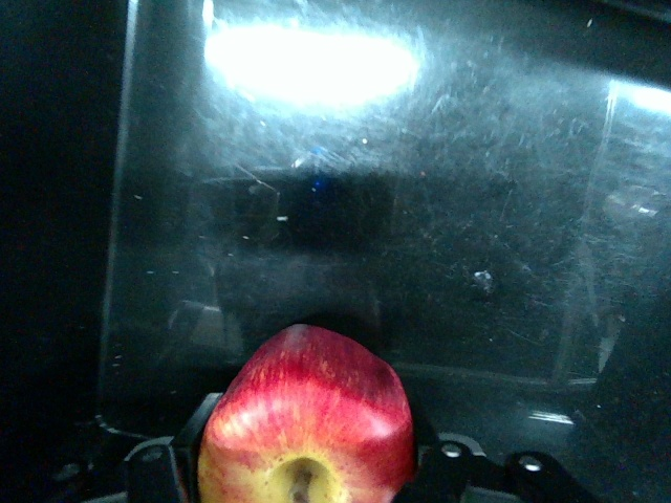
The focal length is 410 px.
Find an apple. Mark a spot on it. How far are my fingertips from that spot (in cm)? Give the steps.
Where the fingertips would meet: at (313, 409), depth ≈ 16.4 cm
Apple: at (310, 424), depth ≈ 11.8 cm
Ahead = object depth - fingertip depth = 11.8 - 16.4 = -4.6 cm
Right of the fingertips ≈ 0.2 cm
Down from the fingertips ≈ -1.3 cm
Distance = sqrt(ahead^2 + right^2 + down^2) = sqrt((-4.6)^2 + 0.2^2 + (-1.3)^2) = 4.8 cm
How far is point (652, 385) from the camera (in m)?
0.184
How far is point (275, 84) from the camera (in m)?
0.145
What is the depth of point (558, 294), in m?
0.170
